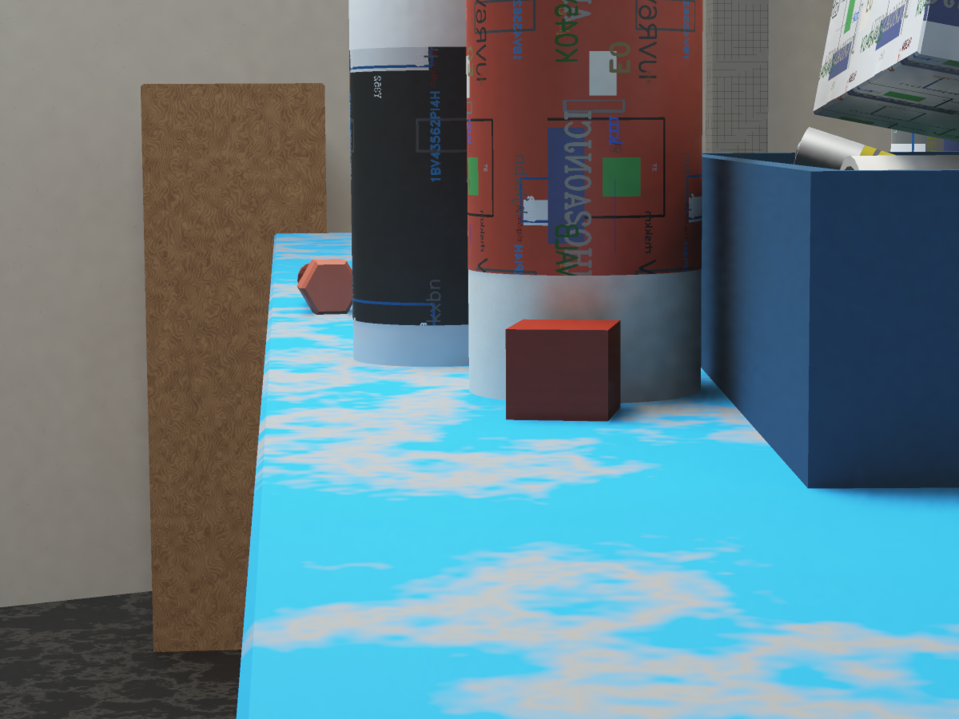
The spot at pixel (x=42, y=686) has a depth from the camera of 344.8 cm.
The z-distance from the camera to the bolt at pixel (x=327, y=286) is 101.3 cm.
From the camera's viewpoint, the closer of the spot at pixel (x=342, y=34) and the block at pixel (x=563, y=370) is the block at pixel (x=563, y=370).
